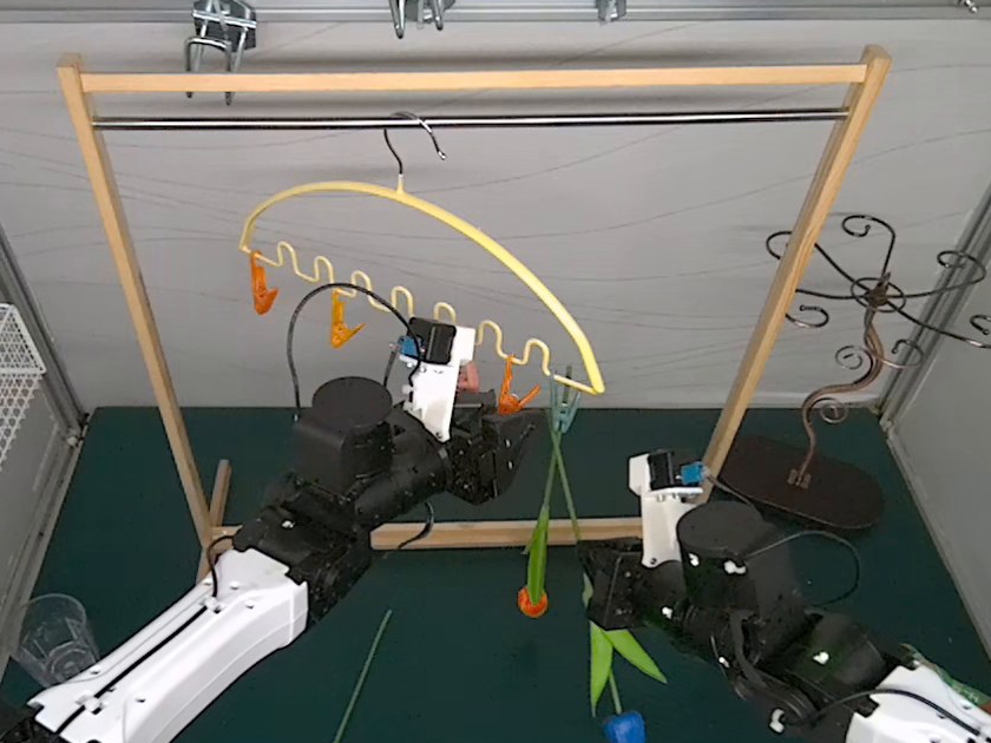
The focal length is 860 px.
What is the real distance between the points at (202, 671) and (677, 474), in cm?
38.2
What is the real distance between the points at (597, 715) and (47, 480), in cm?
87.2
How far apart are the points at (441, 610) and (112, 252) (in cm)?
53.5
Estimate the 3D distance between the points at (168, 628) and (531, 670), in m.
0.559
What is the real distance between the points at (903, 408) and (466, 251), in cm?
84.2
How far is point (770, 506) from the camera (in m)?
1.108
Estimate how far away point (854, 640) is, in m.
0.567
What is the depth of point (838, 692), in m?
0.538
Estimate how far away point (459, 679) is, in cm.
96.8
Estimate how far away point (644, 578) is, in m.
0.680
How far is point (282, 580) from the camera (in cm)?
57.3
